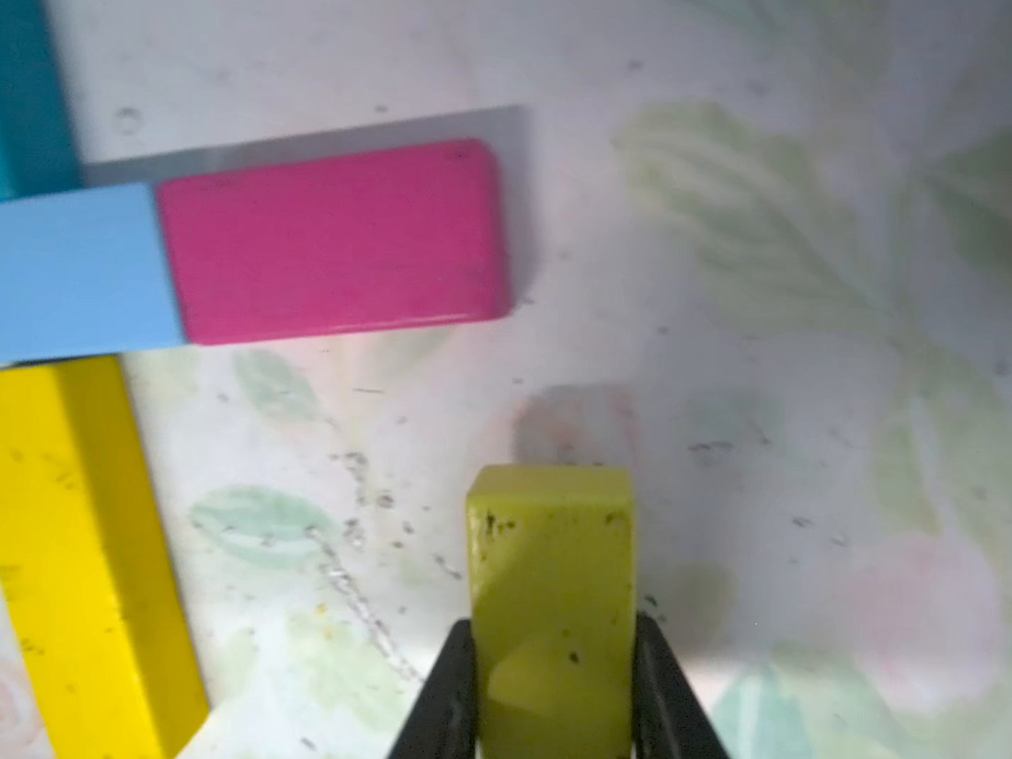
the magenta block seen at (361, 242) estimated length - 0.06 metres
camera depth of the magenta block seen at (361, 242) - 0.08 metres
